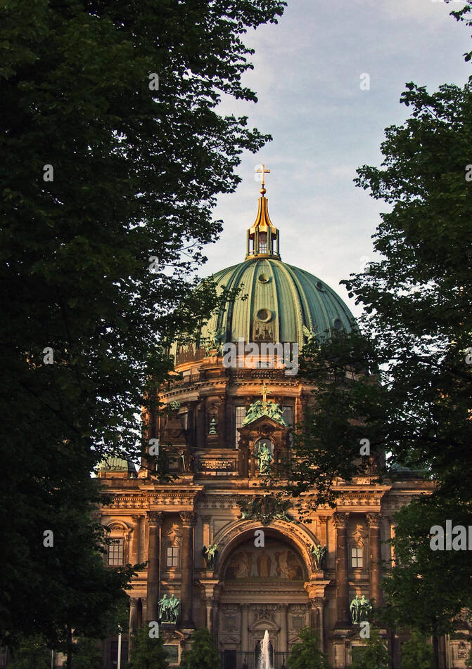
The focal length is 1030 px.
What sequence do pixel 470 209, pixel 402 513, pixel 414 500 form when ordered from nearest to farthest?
pixel 470 209, pixel 414 500, pixel 402 513

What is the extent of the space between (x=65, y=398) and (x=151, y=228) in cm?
487

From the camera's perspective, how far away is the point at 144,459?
24.7 m

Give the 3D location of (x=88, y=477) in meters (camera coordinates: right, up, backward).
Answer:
(-4.21, -4.10, -29.29)

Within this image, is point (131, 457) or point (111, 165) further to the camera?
point (131, 457)

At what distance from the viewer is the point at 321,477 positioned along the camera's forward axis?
78.7ft

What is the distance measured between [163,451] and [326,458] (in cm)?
393

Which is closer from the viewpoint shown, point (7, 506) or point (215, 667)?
point (7, 506)

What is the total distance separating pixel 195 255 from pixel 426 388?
635 cm

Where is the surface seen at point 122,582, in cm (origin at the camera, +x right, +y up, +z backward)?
(-319, -693, -2843)

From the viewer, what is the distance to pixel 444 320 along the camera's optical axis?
68.3ft

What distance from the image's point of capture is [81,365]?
51.2 feet

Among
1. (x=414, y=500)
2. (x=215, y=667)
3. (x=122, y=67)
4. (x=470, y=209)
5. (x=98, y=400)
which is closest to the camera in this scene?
(x=122, y=67)

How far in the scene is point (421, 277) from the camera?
74.3 feet

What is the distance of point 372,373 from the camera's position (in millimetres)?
24866

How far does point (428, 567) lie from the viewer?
2618cm

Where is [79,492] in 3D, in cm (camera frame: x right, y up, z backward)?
(-393, -399, -2575)

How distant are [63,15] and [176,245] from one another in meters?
6.72

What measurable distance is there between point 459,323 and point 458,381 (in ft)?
5.47

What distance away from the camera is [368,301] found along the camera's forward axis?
2395cm

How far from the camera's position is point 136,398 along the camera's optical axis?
72.9 ft

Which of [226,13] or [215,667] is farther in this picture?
[215,667]

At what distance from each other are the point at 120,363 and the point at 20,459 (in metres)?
3.13
